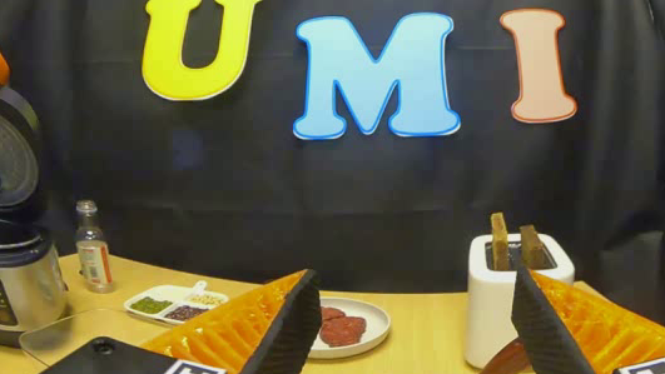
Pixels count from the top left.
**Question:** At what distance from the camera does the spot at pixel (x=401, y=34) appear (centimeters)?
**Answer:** approximately 81.5 cm

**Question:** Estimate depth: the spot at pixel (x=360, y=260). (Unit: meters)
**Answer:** approximately 0.858 m

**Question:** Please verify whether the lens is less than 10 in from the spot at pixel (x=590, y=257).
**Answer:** nope

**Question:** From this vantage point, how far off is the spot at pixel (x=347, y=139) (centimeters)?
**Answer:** approximately 84.4 cm

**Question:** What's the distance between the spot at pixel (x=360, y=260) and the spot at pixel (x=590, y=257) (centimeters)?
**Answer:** approximately 55.3 cm

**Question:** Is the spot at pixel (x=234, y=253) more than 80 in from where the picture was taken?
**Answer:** nope

